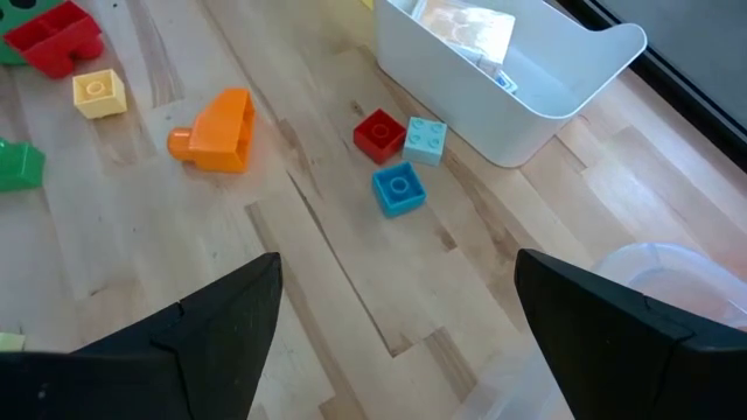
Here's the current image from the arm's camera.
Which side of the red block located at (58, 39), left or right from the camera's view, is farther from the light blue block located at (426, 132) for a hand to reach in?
Left

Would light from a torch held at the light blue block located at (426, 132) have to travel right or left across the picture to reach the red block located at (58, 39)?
Left

